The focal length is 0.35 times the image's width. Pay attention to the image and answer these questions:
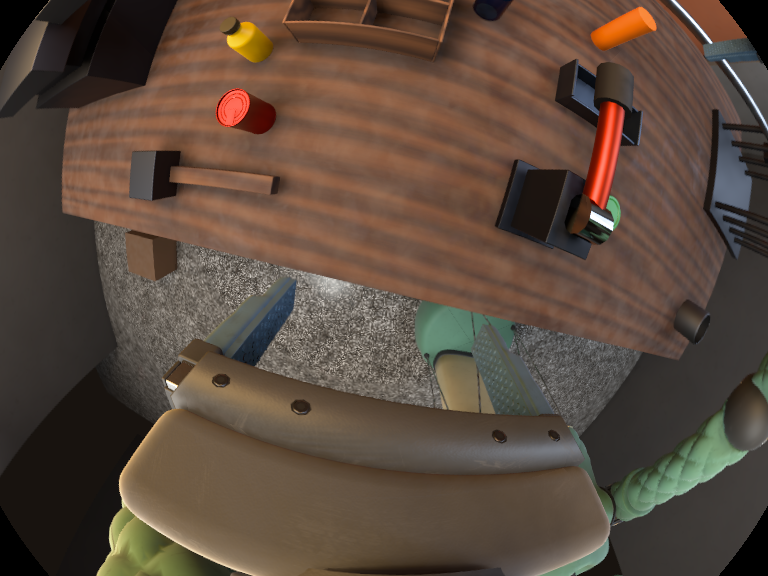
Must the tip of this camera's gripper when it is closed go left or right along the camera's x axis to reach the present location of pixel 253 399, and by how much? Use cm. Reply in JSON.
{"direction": "left", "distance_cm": 3.2}

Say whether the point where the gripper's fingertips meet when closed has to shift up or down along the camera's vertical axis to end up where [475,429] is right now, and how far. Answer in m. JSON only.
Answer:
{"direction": "down", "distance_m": 0.019}

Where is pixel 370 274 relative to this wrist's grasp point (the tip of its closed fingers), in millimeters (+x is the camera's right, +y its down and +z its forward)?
(-26, -40, 296)

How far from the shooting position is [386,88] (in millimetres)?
328

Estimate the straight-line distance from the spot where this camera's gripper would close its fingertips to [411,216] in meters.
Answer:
0.290

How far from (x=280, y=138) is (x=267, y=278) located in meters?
1.140

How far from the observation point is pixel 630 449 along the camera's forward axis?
1299mm

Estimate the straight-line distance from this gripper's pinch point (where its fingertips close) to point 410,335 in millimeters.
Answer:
1370

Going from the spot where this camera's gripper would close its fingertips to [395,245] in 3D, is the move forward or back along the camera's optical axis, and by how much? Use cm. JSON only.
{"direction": "forward", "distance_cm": 27.6}

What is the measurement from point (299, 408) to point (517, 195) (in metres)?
0.428

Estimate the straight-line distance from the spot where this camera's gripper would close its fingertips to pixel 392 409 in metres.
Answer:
0.092

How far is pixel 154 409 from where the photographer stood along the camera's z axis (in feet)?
6.784

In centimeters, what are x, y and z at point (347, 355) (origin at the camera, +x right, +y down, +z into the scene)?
(-22.0, 40.7, 155.9)

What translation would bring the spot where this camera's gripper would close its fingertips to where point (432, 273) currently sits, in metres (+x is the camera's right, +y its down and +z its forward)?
(0.079, -0.042, 0.292)

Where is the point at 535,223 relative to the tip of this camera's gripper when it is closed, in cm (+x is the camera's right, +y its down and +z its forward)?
(20.3, -10.5, 16.3)

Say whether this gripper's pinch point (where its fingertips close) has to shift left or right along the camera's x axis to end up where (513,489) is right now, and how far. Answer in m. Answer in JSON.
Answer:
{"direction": "right", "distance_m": 0.026}

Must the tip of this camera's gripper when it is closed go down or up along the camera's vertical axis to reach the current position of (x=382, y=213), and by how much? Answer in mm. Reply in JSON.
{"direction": "up", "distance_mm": 134}

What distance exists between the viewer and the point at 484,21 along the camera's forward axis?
0.262 metres

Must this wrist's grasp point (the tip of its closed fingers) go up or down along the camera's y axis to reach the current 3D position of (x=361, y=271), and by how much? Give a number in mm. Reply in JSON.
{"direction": "up", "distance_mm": 45}

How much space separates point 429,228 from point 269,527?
0.420 m
